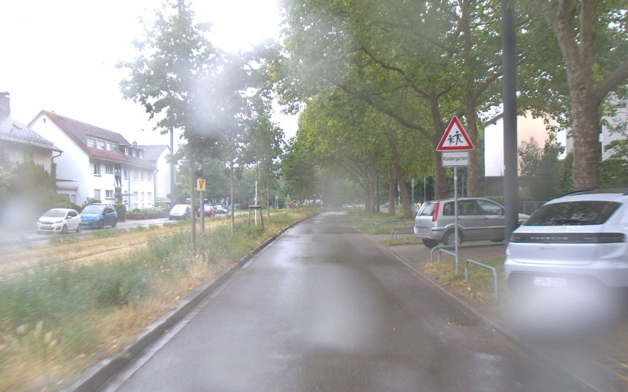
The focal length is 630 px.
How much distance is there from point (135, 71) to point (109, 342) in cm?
932

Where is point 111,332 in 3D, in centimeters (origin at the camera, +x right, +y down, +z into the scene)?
(-209, 134, 655)

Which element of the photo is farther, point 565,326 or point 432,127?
point 432,127

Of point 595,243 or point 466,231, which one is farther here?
point 466,231

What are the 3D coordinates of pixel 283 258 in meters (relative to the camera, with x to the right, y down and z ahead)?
(-0.84, 1.63, 17.29)

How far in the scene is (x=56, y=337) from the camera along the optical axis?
574cm

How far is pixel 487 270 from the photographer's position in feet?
42.8

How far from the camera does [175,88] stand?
15.2 m

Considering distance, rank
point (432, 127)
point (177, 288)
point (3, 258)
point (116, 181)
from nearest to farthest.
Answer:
point (177, 288) < point (432, 127) < point (3, 258) < point (116, 181)

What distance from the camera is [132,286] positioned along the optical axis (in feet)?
30.4

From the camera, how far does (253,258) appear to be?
17700 millimetres

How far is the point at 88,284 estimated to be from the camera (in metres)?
8.42

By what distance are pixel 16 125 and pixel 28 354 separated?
54.7 m

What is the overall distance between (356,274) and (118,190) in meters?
65.0

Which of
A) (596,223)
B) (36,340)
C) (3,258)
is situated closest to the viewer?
(36,340)

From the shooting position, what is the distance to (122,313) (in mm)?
7293

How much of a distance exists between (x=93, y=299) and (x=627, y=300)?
22.7ft

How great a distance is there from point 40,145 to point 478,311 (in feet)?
170

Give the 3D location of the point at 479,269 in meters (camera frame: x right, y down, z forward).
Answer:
(3.48, 1.47, 13.15)

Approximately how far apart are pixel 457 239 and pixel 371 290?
8.57 meters

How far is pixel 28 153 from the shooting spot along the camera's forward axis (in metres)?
53.5

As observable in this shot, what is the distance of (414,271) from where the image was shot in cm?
1450

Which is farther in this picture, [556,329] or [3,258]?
[3,258]
